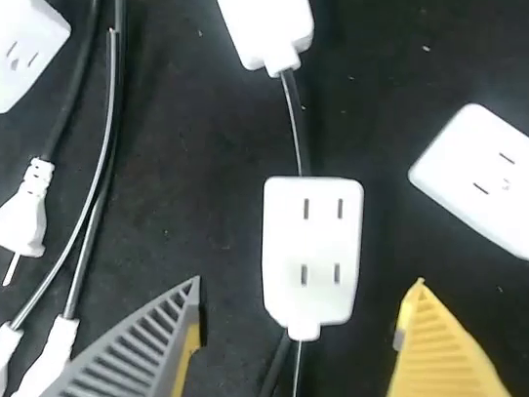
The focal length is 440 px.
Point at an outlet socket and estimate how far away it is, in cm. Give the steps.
Pixel: (313, 236)
Edges: (307, 341), (314, 177)
Size in the image = sqrt((314 - 307)^2 + (341 - 177)^2) = 164 px
Real size ≈ 5.2 cm
Distance = focal length * real size / size in the image = 440 * 5.2 / 164 = 14.0 cm
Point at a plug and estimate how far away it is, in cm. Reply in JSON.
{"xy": [17, 224], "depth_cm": 17.6}
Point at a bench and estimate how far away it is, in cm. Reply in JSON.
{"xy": [171, 167], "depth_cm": 17.6}
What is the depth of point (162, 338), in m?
0.093
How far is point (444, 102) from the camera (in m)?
0.159
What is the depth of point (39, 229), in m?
0.178
